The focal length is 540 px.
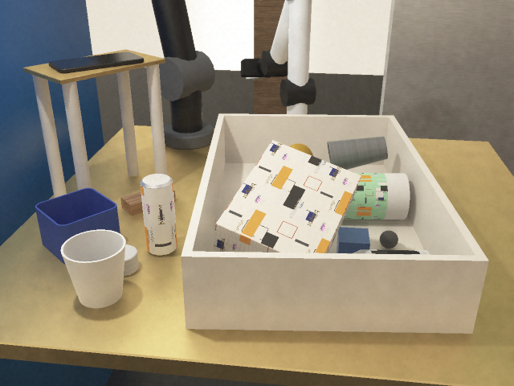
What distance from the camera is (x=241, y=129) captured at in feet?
4.11

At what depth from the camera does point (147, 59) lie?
1.05 metres

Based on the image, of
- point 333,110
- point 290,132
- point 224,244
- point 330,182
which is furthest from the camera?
point 333,110

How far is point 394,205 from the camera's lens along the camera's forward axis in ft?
3.26

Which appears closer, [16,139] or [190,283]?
[190,283]

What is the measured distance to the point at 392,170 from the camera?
3.912 ft

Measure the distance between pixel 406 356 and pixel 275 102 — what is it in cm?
285.4

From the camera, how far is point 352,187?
0.85 m

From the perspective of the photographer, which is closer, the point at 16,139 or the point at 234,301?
the point at 234,301

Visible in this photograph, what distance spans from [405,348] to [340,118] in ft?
2.07

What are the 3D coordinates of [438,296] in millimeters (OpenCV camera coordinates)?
(243, 139, 730)

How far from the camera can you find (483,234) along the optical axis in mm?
1001

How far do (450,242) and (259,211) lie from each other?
0.954 feet

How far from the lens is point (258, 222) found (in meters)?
0.79

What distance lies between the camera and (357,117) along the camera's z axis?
1233 millimetres

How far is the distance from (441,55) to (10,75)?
145.2cm

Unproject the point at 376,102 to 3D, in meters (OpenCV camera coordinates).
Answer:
(0.977, -0.740, 4.454)
